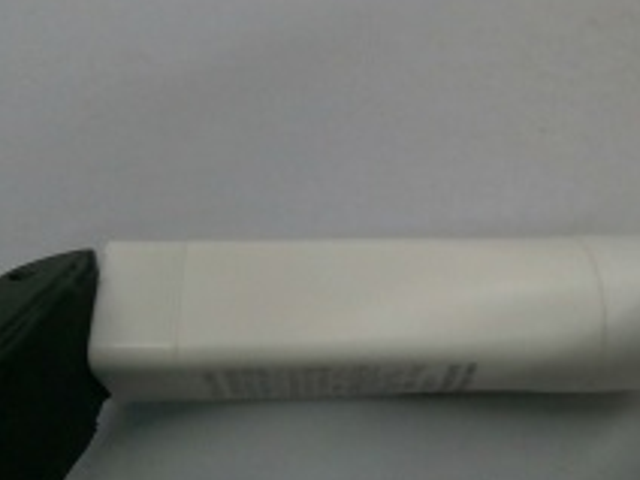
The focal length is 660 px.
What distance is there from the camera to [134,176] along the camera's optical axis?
12.6cm

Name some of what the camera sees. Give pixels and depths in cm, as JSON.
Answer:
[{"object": "plastic tube", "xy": [390, 321], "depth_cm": 8.1}]

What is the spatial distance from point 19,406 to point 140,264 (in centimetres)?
2.4

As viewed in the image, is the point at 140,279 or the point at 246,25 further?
the point at 246,25

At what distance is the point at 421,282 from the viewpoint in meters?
0.084

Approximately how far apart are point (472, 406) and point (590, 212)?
47mm

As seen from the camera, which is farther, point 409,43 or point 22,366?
point 409,43

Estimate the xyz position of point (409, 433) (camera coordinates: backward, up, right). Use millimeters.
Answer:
(-106, -31, 14)

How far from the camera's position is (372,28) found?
0.147 meters

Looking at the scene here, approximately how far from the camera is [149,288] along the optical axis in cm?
8.4

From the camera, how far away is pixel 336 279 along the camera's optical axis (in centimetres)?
8.4

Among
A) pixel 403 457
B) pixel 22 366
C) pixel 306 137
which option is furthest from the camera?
pixel 306 137

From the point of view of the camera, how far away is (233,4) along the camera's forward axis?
0.148 metres

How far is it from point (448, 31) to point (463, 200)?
4.5 centimetres

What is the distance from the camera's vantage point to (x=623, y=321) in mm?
80

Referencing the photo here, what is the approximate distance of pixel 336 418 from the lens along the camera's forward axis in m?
0.106

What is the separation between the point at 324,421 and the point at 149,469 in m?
0.028

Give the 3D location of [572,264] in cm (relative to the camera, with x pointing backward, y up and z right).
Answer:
(-8.4, -0.3, 3.3)
